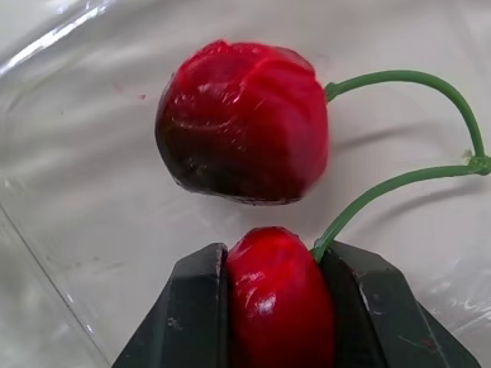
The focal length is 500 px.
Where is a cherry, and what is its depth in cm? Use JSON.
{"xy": [241, 124], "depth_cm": 8.2}
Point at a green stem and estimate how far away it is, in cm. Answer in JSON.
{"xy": [482, 165], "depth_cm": 11.0}
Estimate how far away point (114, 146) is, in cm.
11.9
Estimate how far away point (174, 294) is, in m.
0.08
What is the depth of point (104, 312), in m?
0.12
